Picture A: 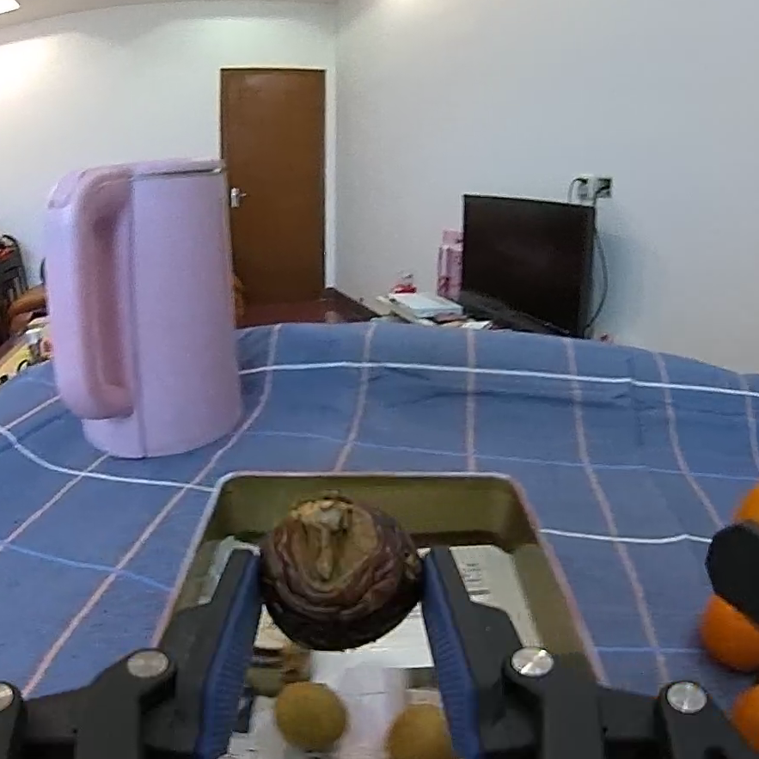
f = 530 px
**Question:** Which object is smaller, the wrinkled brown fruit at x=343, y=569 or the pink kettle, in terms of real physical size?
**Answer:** The wrinkled brown fruit

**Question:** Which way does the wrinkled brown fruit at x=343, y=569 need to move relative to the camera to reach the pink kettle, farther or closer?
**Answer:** Farther

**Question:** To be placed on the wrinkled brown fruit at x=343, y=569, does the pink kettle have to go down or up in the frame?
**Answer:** Down

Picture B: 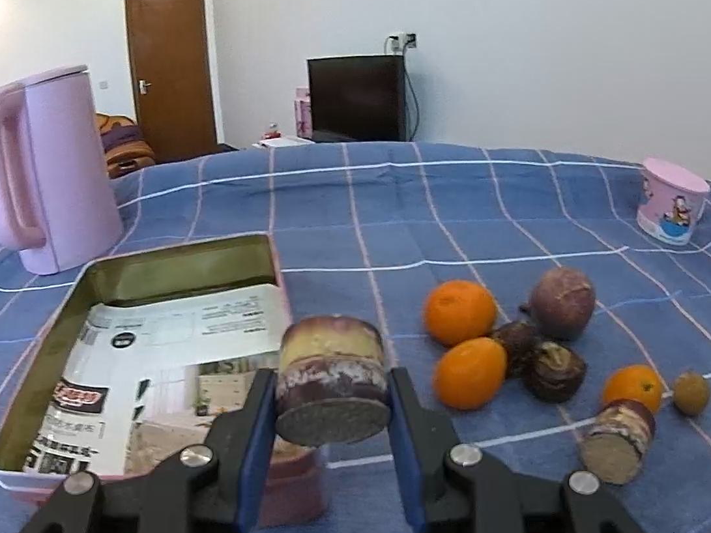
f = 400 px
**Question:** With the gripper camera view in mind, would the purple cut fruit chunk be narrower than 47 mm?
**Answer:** Yep

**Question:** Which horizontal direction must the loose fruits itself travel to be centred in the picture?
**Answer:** Left

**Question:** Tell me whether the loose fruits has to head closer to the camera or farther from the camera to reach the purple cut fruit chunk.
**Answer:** Closer

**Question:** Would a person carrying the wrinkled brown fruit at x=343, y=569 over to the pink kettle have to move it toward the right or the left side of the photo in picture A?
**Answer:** Left

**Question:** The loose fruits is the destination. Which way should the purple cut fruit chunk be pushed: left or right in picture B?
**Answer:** Right

